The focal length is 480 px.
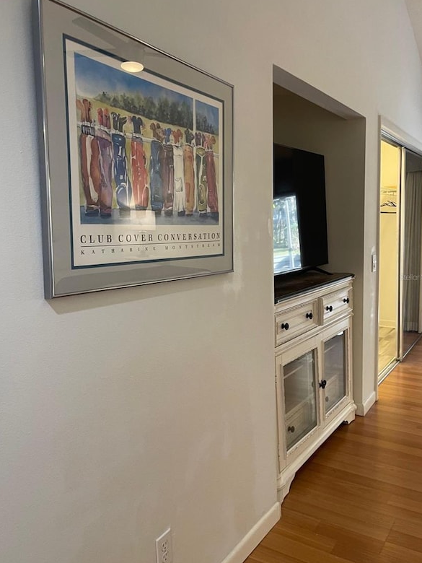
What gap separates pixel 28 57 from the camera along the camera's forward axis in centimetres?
105

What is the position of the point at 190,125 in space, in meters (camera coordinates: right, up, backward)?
(-0.06, 0.50, -1.52)

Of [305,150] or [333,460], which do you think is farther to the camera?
[305,150]

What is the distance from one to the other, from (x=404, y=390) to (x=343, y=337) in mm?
1108

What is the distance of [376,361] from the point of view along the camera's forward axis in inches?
144

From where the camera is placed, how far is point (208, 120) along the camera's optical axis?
1.60 m

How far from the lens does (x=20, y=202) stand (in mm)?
1057

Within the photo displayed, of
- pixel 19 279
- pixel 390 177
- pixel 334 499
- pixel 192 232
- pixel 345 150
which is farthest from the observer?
pixel 390 177

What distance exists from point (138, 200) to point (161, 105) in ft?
1.00

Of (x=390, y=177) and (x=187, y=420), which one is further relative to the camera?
(x=390, y=177)

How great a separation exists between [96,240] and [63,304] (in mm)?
183

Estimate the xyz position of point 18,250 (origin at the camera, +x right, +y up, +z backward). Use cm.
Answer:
(-43, 7, -106)

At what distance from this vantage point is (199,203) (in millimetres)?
1580

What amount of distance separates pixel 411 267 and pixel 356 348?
210 cm

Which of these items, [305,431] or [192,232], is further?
[305,431]

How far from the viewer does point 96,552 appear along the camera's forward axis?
130cm

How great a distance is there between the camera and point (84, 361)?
1.24 meters

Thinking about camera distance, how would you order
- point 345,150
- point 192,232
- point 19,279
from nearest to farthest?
point 19,279, point 192,232, point 345,150

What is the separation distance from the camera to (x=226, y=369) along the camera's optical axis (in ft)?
6.02

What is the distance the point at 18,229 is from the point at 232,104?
3.31 ft

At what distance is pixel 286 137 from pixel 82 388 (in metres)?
2.64

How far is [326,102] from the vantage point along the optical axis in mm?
2665

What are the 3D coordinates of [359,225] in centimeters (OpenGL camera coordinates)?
(100, 38, -322)
